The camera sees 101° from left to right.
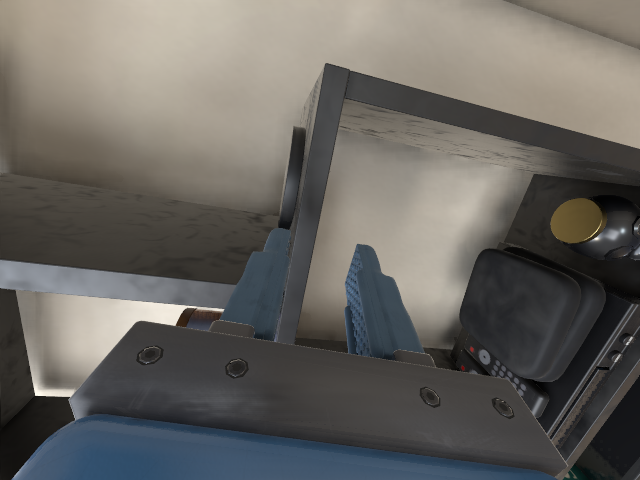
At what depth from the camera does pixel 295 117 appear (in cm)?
41.7

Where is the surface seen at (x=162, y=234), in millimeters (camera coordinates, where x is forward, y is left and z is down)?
(281, 166, -6)

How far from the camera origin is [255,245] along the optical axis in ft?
0.994

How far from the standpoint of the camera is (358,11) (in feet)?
1.247

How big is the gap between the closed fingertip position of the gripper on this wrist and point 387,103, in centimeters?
11.9

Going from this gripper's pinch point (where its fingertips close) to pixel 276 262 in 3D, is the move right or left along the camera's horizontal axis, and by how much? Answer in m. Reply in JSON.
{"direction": "left", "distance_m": 0.018}

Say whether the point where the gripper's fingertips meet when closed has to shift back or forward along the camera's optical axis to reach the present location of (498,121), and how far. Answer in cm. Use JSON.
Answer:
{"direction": "forward", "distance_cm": 4.5}

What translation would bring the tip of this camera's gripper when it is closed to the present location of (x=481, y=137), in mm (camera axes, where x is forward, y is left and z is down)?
(68, -135, -95)

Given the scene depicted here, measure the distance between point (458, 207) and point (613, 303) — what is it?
0.249 meters

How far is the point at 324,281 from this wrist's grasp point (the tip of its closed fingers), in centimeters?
37.6

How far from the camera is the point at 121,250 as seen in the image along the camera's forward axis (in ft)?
0.761

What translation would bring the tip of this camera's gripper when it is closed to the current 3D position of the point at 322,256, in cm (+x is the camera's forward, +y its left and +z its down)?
(35.0, -0.5, 2.1)

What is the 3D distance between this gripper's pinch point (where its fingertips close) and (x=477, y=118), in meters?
0.159

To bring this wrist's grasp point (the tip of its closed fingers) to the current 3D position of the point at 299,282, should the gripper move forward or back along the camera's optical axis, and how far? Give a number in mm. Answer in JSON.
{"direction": "forward", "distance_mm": 68}

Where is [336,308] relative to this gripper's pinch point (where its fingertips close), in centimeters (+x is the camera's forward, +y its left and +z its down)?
(39.4, -3.4, 13.1)

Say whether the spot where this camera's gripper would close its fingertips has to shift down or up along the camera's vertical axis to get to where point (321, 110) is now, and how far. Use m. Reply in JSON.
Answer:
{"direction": "up", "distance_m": 0.097}

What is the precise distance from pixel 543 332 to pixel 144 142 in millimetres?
604

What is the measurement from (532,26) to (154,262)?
2.026 feet

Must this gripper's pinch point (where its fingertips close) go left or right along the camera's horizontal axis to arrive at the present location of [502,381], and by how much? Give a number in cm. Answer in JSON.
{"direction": "right", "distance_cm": 4.7}

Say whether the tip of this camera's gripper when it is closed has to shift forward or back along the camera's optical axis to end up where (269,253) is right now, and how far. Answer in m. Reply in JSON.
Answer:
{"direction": "back", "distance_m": 0.036}
